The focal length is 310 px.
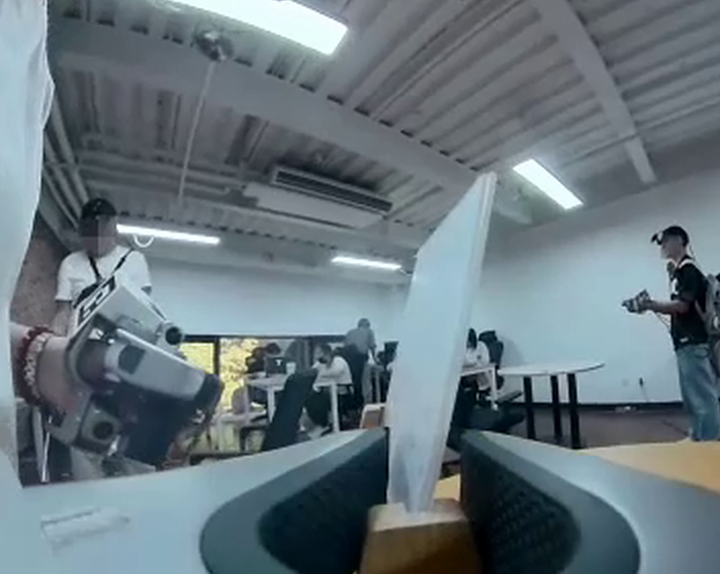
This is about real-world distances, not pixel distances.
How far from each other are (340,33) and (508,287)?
4.068 metres

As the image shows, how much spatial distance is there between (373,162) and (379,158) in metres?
0.631

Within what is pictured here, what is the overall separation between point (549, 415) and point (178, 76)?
478.7 centimetres

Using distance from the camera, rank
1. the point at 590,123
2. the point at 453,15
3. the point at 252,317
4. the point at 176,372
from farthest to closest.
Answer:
the point at 252,317 → the point at 590,123 → the point at 453,15 → the point at 176,372

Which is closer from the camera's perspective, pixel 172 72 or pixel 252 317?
pixel 172 72

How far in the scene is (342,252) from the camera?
16.720ft

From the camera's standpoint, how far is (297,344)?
18.348 feet

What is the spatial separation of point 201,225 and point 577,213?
220.17 inches

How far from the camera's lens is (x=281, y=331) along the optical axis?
5439mm

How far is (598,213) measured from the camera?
10.282ft

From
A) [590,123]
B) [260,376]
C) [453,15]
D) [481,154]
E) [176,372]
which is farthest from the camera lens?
[260,376]

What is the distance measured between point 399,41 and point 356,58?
1.091 ft

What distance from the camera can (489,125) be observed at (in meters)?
2.532

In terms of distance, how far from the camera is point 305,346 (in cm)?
565.9

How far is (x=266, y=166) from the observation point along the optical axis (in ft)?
10.759

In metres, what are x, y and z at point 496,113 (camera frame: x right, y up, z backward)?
(1.173, 1.600, -2.371)

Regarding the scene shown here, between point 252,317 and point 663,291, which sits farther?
point 252,317

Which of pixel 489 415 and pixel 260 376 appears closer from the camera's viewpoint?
pixel 489 415

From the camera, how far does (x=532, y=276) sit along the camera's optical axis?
3.940m

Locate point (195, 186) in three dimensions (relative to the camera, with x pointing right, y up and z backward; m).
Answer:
(-1.730, 1.008, -3.049)

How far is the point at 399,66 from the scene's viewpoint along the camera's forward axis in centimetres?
198.1

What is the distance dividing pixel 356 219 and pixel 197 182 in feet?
6.131

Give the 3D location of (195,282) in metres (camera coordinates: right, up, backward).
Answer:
(-2.654, 0.058, -4.868)
